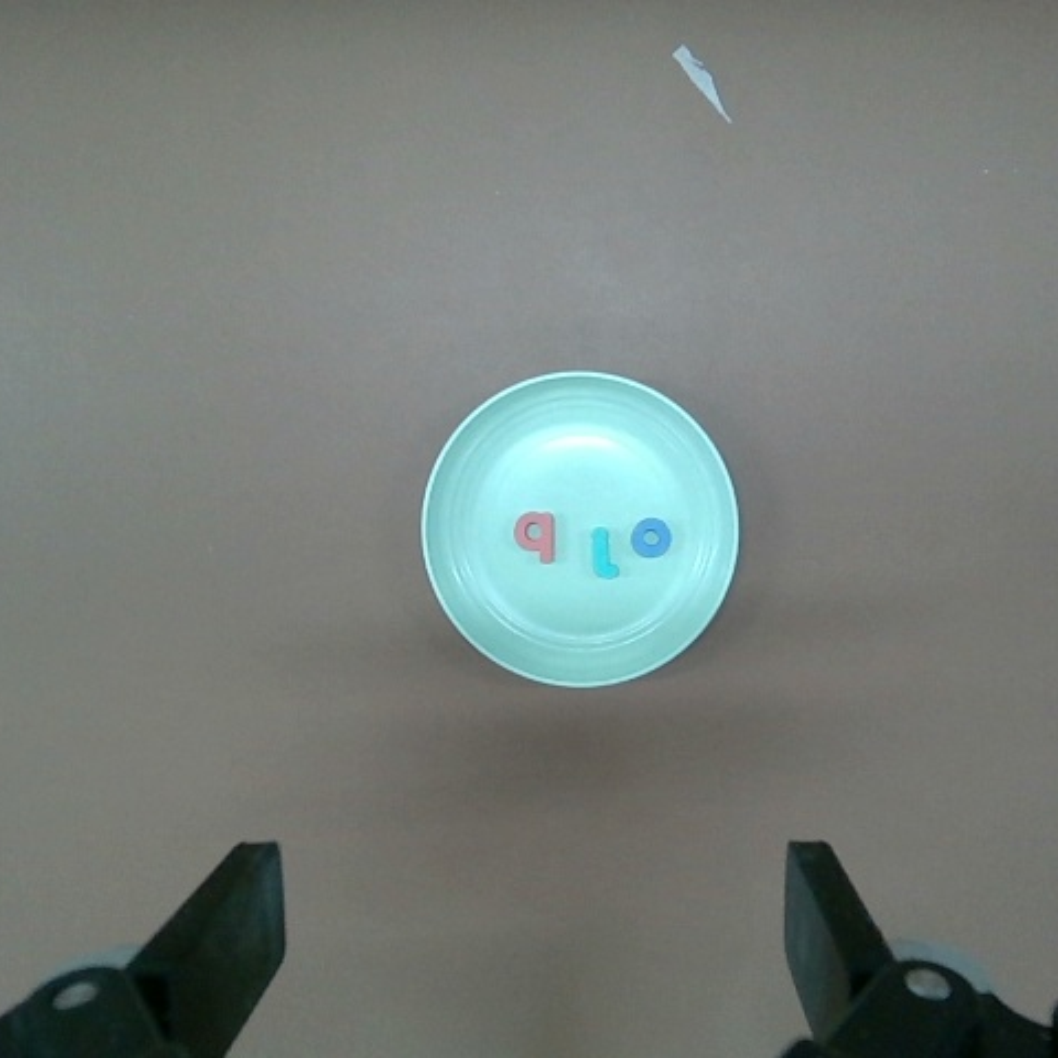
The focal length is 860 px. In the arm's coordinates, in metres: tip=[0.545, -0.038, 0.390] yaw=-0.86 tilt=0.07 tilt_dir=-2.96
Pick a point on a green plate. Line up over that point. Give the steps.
Green plate: pixel (580, 527)
Spot straight below the gripper: (597, 545)
Error right in the image ≈ -0.010 m
Error up in the image ≈ 0.011 m
Image right, in the arm's axes = (cos(yaw), sin(yaw)) = (cos(-0.86), sin(-0.86)) = (0.652, -0.758)
Image up, in the arm's axes = (-sin(yaw), cos(yaw)) = (0.758, 0.652)
Move = error right * image right + error up * image up = -0.010 * (0.652, -0.758) + 0.011 * (0.758, 0.652) = (0.002, 0.015) m
Target = tip + move = (0.545, -0.038) + (0.002, 0.015) = (0.547, -0.023) m
Length of the move = sqrt(0.002^2 + 0.015^2) = 0.015 m
Lined up before moving (within 0.02 m)? 0.015 < 0.02, so yes
